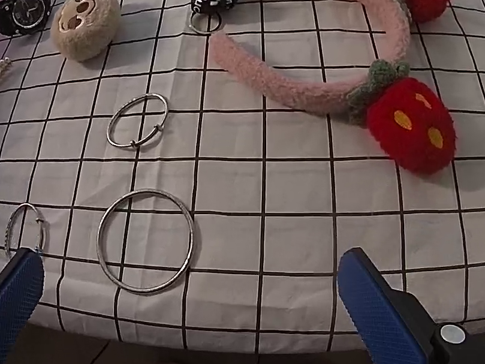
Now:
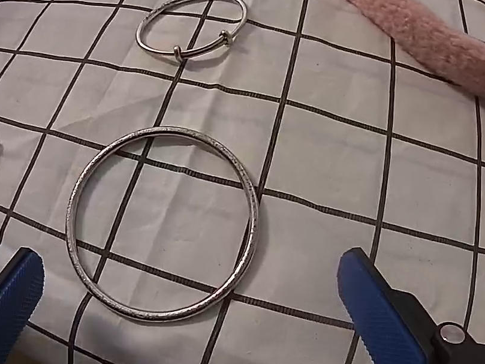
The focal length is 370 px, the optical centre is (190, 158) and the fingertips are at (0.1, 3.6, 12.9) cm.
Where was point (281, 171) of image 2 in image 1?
[201, 199]
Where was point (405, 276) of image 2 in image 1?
[284, 241]
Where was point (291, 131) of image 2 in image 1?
[204, 175]
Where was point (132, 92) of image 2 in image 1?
[114, 173]
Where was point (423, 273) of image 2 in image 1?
[296, 236]
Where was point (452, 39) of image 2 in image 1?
[292, 89]
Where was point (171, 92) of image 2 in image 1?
[135, 168]
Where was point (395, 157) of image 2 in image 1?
[269, 173]
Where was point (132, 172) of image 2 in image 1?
[125, 219]
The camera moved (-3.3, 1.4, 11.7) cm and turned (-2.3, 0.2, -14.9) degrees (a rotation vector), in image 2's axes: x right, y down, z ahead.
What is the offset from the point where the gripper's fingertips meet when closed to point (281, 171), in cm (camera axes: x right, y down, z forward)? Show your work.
Same point in image 1: (201, 199)
Lens distortion: small
Corrected for the turn = (201, 199) rotated by (2.3, -0.2, 14.9) degrees = (191, 185)
Parallax in x = 191 − 281 = -90 px
Pixels from centre = 191 − 190 = 1 px
Depth = (focal length × move right − pixels from centre × move ahead) / parallax = (370 × (-3.3) − 1 × 11.7) / (-90) = (-1221 − 11.7) / (-90) = -1232.7 / (-90) = 13.7 cm
Right of the camera = (x − centre x) × depth / focal length = (281 − 190) × 13.7 / 370 = 3.4 cm
Down from the camera = (y − centre y) × depth / focal length = (171 − 158) × 13.7 / 370 = 0.5 cm
Offset = (right, down, depth) − fingertips = (3.4, 0.5, 13.7) − (0.1, 3.6, 12.9) = (3.3, -3.1, 0.8) cm
Between the fingers? no
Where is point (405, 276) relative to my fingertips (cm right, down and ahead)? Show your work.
Same point in image 1: (284, 241)
Lens distortion: too large to triangulate
Depth ≈ 11.3 cm
Right of the camera ≈ 7.8 cm
Down from the camera ≈ 4.3 cm
Offset = (right, down, depth) − fingertips = (7.8, 4.3, 11.3) − (0.1, 3.6, 12.9) = (7.7, 0.7, -1.6) cm
Between the fingers? no
